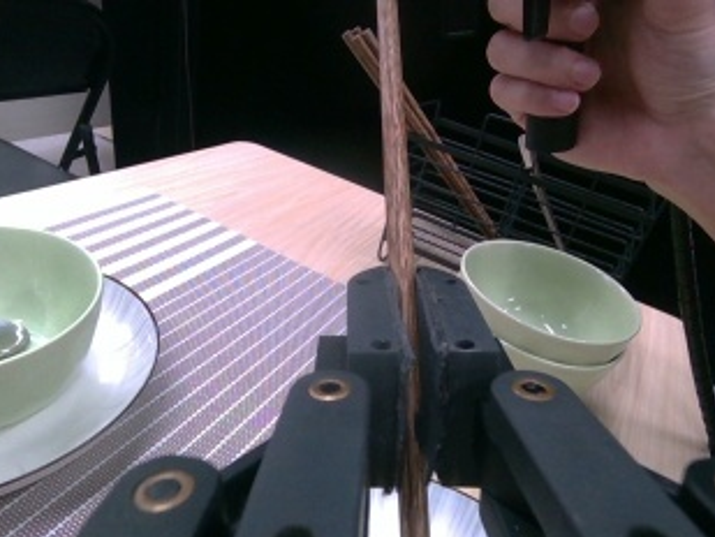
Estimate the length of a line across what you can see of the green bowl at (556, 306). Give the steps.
Physical size ≈ 11.9 cm
Edges: (460, 268), (632, 337)
Apparent size = √((632 − 460)² + (337 − 268)²) = 185 px
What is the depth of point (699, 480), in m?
0.056
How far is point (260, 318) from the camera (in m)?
0.381
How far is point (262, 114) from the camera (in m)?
1.437
